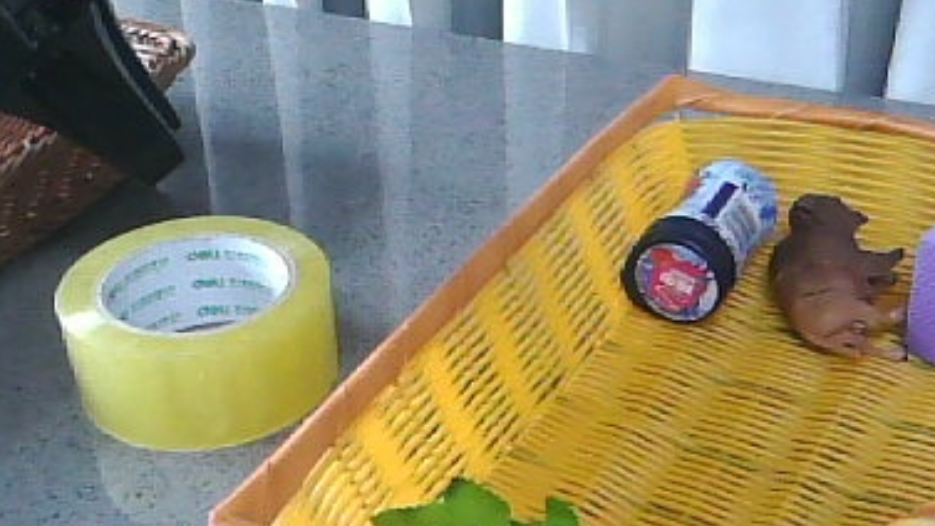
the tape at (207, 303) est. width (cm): 11
